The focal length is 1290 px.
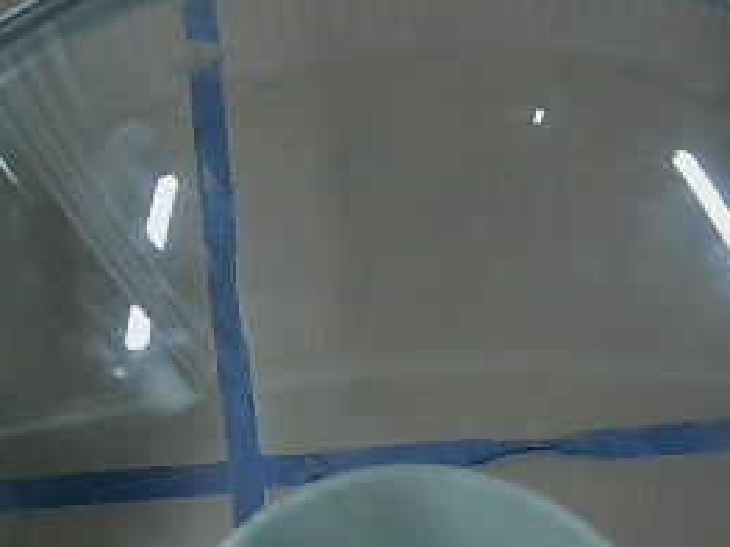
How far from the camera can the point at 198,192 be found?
0.38 m

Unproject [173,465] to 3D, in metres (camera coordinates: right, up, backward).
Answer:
(-0.060, -0.060, -0.400)

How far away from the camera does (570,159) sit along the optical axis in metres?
0.37

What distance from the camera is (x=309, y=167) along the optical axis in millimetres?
388

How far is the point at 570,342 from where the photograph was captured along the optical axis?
39.6 centimetres

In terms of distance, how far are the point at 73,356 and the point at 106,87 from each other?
82mm

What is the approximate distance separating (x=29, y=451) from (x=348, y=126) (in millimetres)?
140

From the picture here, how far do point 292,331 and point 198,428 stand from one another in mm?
42

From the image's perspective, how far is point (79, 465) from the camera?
0.40 metres

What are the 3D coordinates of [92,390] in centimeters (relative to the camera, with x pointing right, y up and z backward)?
(-8.3, -3.6, -39.1)

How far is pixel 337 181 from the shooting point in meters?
0.39

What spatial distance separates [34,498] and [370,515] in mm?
267

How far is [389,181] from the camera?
39.0 centimetres

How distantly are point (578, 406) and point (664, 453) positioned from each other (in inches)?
1.22

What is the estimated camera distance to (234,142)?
1.257 feet

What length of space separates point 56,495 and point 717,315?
210 mm

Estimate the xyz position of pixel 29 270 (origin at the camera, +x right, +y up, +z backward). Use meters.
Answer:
(-0.099, 0.001, -0.377)

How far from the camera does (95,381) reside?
39.1 centimetres
